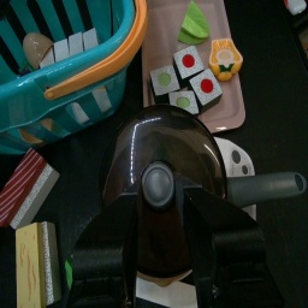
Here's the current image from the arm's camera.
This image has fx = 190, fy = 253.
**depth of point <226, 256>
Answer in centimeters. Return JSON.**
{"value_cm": 7.1}

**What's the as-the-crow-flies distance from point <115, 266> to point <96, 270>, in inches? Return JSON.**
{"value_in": 0.3}

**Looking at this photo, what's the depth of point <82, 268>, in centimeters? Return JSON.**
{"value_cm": 6.9}

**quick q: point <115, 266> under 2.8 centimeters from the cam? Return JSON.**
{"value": false}

